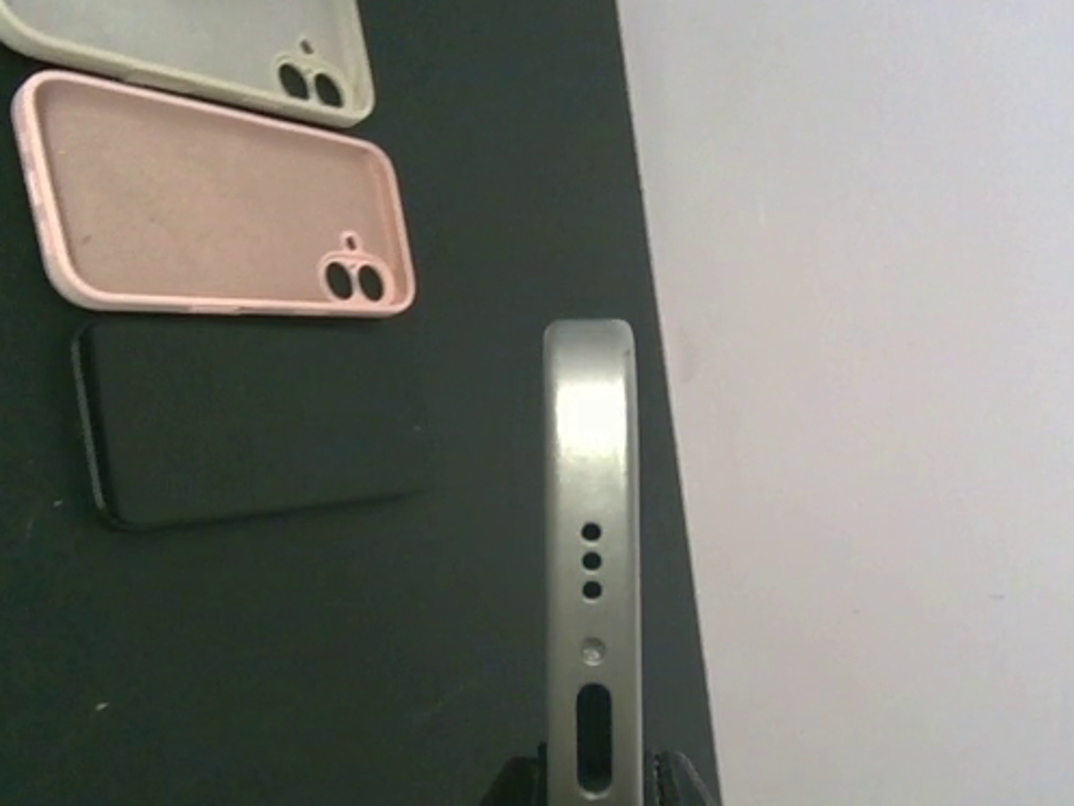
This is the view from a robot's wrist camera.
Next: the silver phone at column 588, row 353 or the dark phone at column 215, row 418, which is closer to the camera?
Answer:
The silver phone is closer.
